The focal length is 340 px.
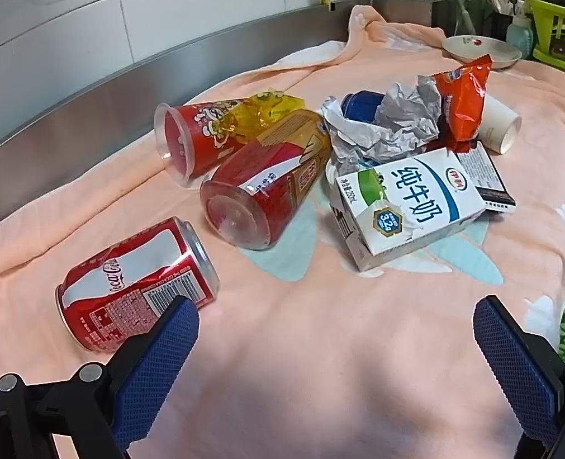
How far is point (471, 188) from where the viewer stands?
241 mm

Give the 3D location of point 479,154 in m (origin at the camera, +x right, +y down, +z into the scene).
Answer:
(0.203, -0.076, 0.309)

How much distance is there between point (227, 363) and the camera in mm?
213

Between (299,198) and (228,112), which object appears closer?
(299,198)

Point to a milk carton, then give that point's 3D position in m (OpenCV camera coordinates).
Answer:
(407, 206), at (0.089, -0.016, 0.234)

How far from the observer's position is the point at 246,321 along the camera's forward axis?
0.773 ft

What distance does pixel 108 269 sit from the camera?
205 millimetres

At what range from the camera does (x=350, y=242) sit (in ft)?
0.833

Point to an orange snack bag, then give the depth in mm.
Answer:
(463,98), 244 mm

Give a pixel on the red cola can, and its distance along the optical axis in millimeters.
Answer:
[136, 281], 203 millimeters

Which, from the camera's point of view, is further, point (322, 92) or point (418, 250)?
point (322, 92)

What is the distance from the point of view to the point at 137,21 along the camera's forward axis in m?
0.384

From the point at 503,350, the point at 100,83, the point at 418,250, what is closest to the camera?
the point at 503,350

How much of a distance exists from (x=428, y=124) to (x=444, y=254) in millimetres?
111

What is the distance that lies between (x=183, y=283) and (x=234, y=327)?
49mm

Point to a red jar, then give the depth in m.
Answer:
(259, 193), 0.244 m

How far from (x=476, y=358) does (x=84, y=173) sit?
17.96 inches

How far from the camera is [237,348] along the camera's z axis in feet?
0.723

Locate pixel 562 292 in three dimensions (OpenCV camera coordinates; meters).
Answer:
(0.225, 0.058, 0.211)

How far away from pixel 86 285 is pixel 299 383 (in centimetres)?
14.8

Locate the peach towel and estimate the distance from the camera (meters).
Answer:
(334, 427), 0.173 meters

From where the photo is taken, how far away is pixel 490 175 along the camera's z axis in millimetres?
283
